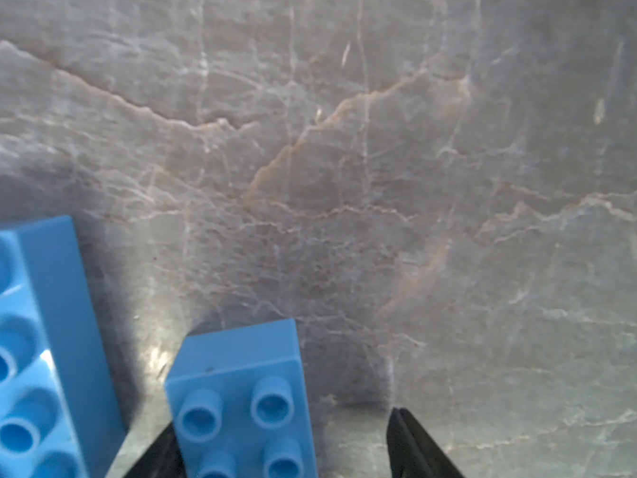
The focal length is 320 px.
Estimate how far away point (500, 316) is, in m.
0.09
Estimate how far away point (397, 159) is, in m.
0.08
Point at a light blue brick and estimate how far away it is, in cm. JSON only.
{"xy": [236, 376], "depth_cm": 7.2}
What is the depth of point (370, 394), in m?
0.10
